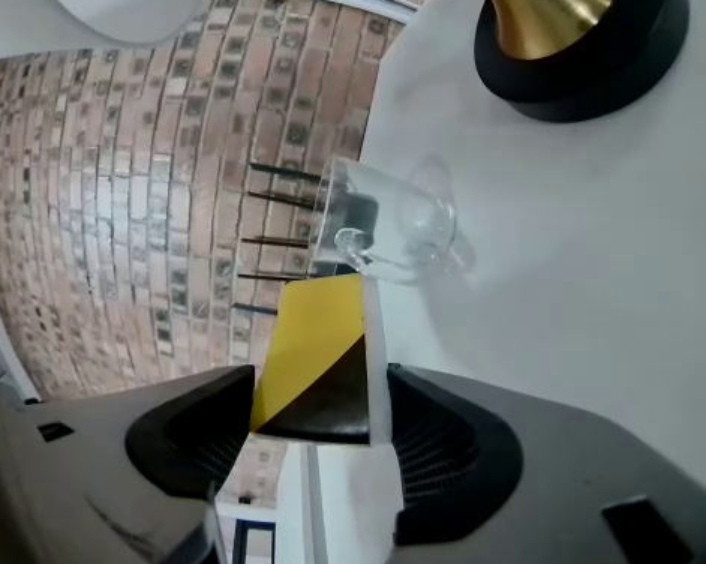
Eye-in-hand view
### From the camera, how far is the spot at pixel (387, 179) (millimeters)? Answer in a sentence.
Along the camera's viewing axis, the spot at pixel (387, 179) is 167 millimeters out.

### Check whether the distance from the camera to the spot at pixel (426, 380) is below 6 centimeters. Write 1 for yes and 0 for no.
0

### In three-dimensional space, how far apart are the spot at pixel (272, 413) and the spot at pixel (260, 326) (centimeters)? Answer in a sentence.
Taking depth into account, the spot at pixel (272, 413) and the spot at pixel (260, 326) are 67.4 centimeters apart.

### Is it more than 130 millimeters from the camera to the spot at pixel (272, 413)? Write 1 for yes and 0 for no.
0

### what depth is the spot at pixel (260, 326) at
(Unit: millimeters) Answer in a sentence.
The spot at pixel (260, 326) lies at roughly 694 millimeters from the camera.

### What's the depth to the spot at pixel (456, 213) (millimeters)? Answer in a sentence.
The spot at pixel (456, 213) lies at roughly 193 millimeters from the camera.

